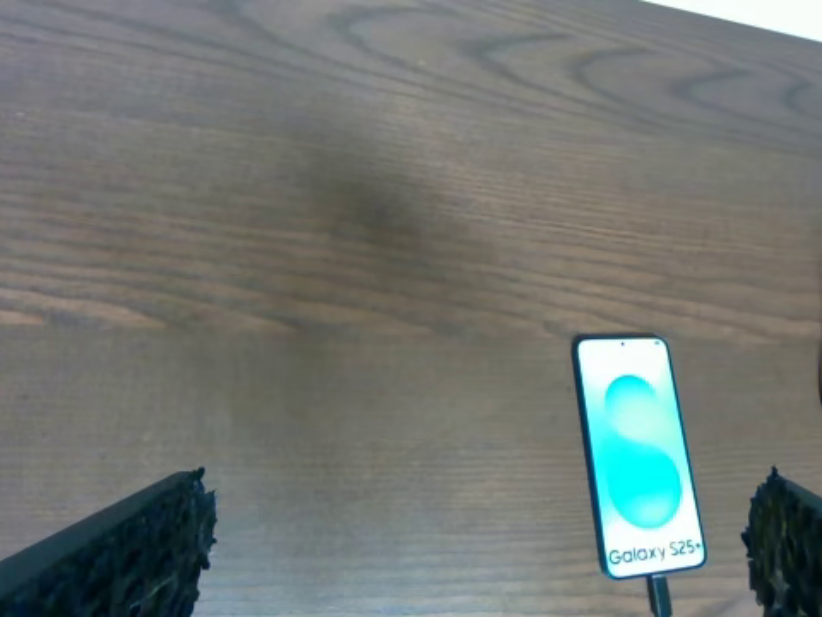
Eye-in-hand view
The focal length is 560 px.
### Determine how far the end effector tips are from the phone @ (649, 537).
I'd put it at 30.8 cm.

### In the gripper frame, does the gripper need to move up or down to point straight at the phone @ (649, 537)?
It's down in the gripper's frame.

